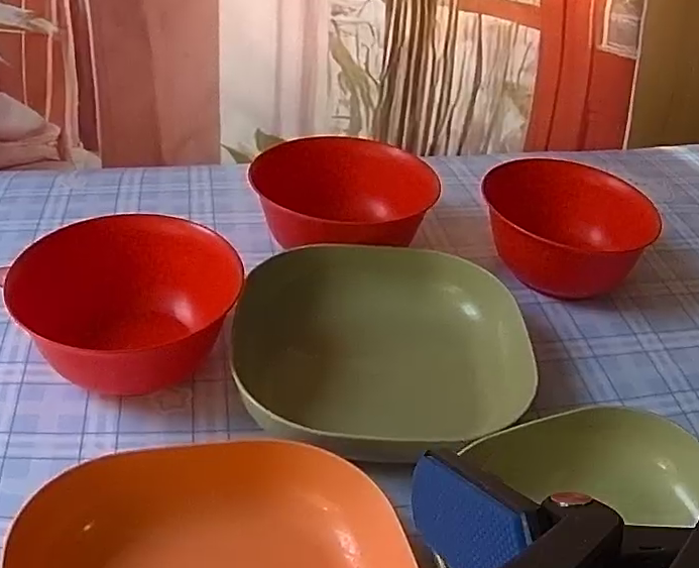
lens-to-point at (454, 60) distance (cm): 60.6
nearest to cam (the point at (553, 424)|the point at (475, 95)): point at (553, 424)
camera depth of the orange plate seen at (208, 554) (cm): 26.5
